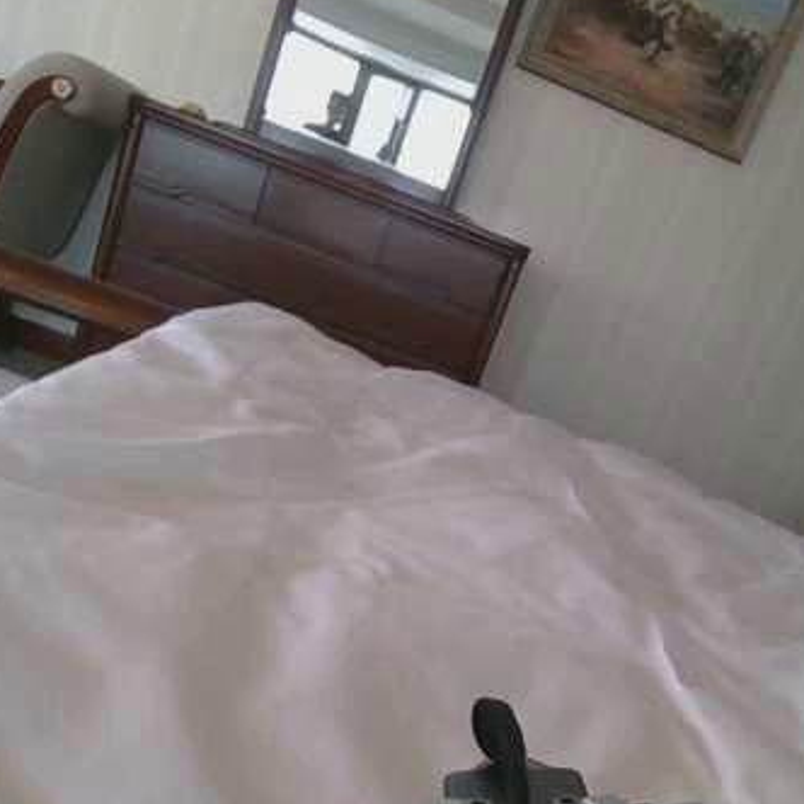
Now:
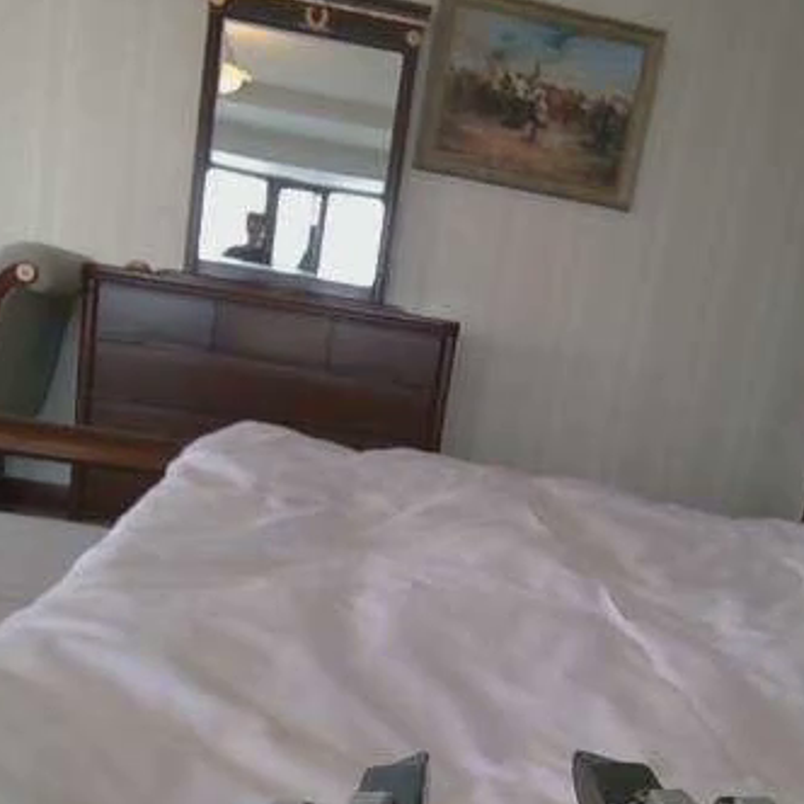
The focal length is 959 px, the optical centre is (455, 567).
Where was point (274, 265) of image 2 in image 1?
[350, 148]
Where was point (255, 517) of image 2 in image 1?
[206, 424]
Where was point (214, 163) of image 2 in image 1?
[297, 26]
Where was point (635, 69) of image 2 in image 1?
[784, 3]
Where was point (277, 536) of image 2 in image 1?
[225, 457]
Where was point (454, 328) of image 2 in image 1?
[522, 253]
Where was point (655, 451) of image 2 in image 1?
[707, 432]
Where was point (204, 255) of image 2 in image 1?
[272, 119]
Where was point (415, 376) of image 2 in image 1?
[470, 297]
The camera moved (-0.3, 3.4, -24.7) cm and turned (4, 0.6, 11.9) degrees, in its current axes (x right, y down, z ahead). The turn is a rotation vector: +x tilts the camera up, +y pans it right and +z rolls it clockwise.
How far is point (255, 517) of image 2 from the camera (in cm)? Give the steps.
Same point in image 1: (206, 424)
Lens distortion: small
Without the rotation = (206, 424) rotated by (-4, -0.6, -11.9) degrees = (180, 546)
Disparity in x = 180 − 255 = -75 px
Pixels from centre = 180 − 455 = -275 px
Depth = (focal length × move right − pixels from centre × move ahead) / disparity = (959 × (-0.3) − (-275) × (-24.7)) / (-75) = (-287.7 − 6792.5) / (-75) = -7080.2 / (-75) = 94.4 cm
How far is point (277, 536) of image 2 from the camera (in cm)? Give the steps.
Same point in image 1: (225, 457)
Lens distortion: small
Without the rotation = (225, 457) rotated by (-4, -0.6, -11.9) degrees = (204, 574)
Disparity in x = 204 − 277 = -73 px
Pixels from centre = 204 − 455 = -251 px
Depth = (focal length × move right − pixels from centre × move ahead) / disparity = (959 × (-0.3) − (-251) × (-24.7)) / (-73) = (-287.7 − 6199.7) / (-73) = -6487.4 / (-73) = 88.9 cm
